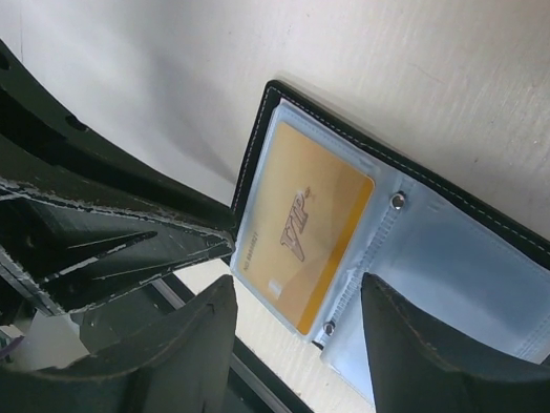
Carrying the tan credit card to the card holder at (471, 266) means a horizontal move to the right in the frame.
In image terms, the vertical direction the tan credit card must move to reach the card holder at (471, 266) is down.
